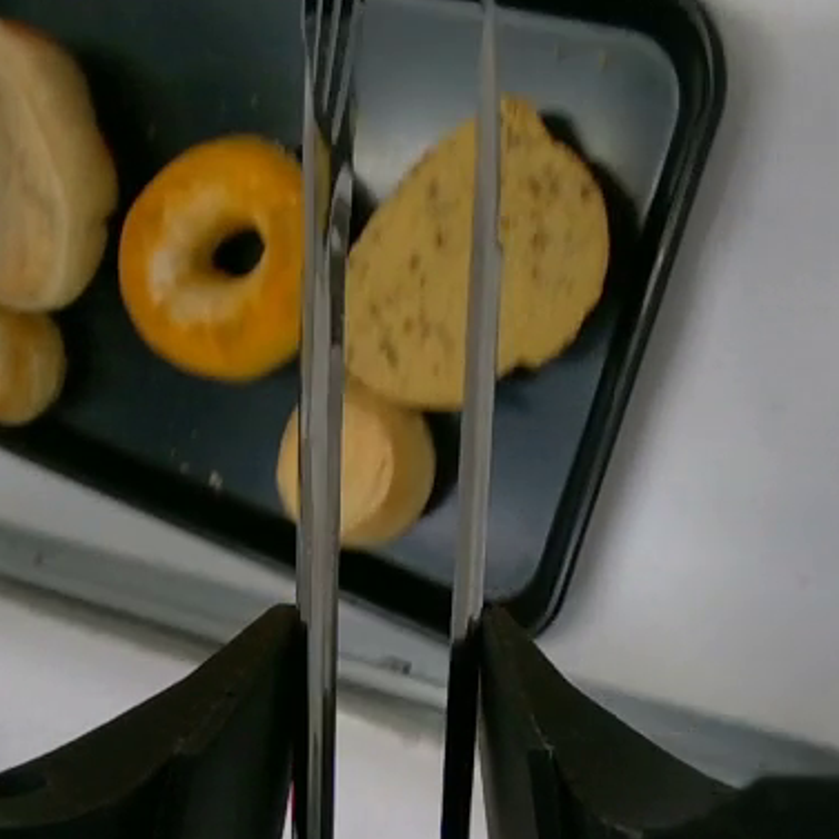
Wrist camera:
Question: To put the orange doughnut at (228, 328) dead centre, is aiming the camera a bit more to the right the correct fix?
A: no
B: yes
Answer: A: no

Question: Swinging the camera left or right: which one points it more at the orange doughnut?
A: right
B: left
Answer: B: left

